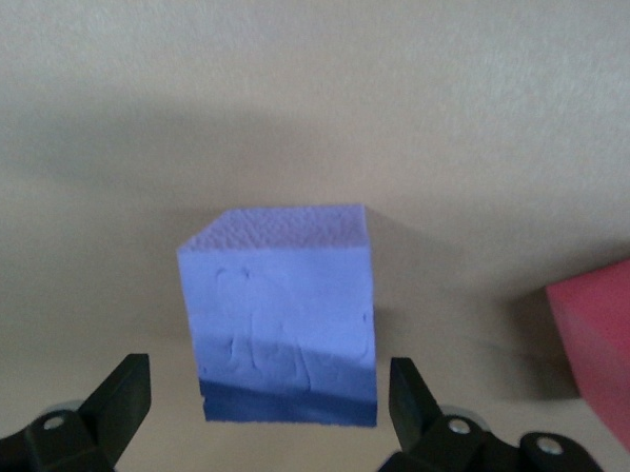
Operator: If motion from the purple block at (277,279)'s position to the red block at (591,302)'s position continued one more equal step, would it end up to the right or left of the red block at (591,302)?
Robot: Right
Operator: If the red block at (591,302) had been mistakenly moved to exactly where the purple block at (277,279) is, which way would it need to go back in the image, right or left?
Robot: Right
